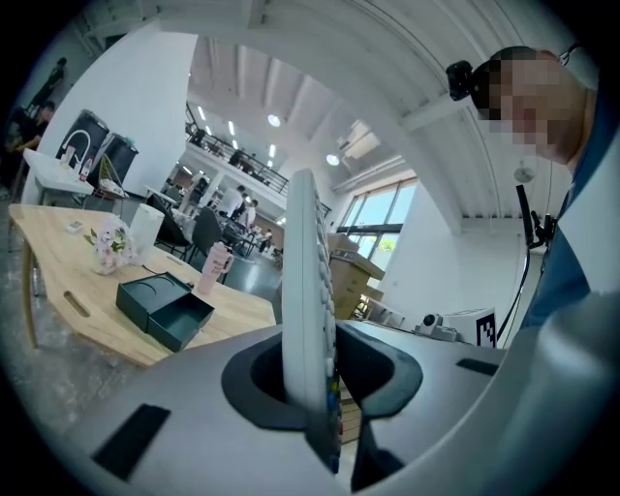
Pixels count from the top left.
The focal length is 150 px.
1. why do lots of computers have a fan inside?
the fan moves air through to keep the parts from overheating.
2. How far away does the point at (270, 222) sit from the point where this was shot? Use a full sentence.
The estimated depth of the point at (270, 222) from the camera is 616 centimeters.
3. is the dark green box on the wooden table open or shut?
the dark green box is open.
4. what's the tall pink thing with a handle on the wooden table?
a tumbler
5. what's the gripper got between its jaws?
a thin white slab with bumps along one side
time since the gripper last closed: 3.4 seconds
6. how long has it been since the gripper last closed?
it's been 3.4 seconds since the gripper last closed.
